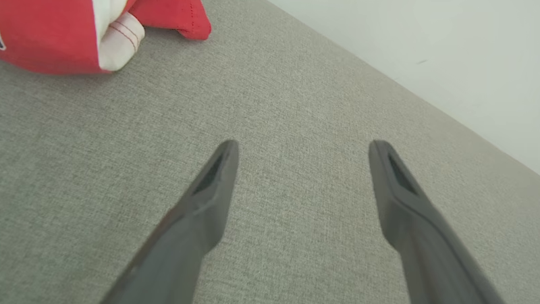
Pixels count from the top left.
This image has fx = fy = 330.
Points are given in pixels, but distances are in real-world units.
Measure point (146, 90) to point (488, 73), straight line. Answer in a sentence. The vector from point (146, 90) to point (488, 73) has a length of 644 mm.
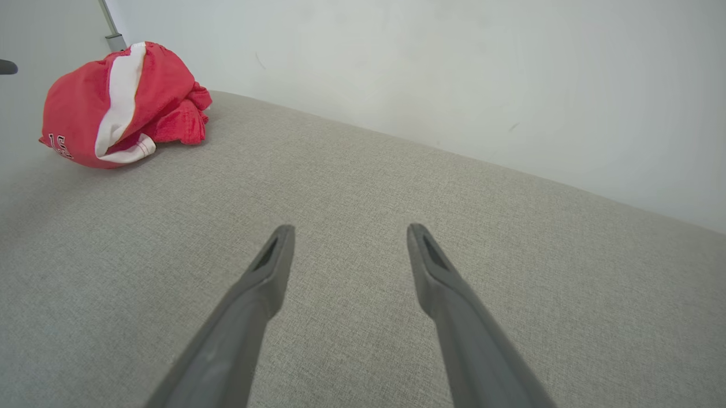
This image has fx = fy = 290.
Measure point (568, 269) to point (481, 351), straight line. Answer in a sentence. The vector from point (568, 269) to point (481, 351) has a length of 246 mm.
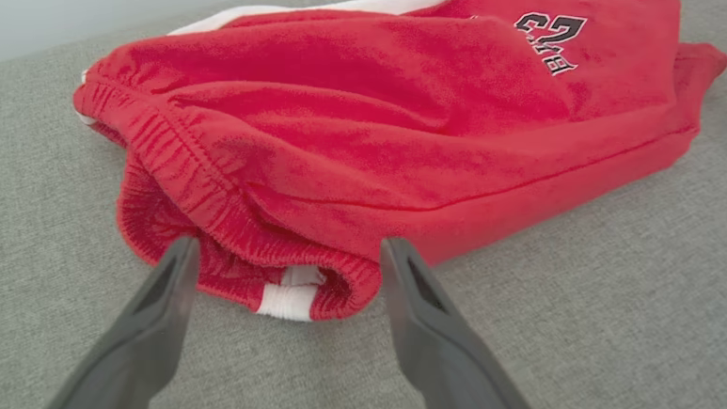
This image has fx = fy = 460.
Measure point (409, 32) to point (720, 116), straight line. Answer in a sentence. The vector from point (409, 32) to point (720, 116) has a length of 170 mm.
